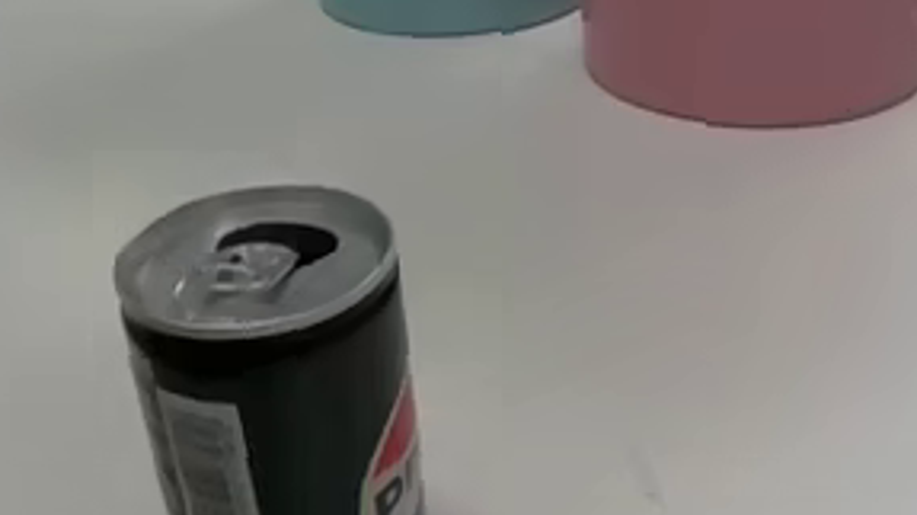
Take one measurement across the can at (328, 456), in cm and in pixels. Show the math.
Actual size ≈ 5.1 cm
Edges: (160, 479), (420, 444)
Size in the image = √((420 - 160)² + (479 - 444)²) = 262 px
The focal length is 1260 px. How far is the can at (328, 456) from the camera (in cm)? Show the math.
Depth = focal length × actual size / size in the image = 1260 × 5.1 / 262 = 24.5 cm
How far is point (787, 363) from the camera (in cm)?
36.7
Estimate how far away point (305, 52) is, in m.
0.608
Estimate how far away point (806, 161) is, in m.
0.475
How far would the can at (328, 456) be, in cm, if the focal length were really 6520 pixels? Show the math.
Depth = focal length × actual size / size in the image = 6520 × 5.1 / 262 = 126.9 cm
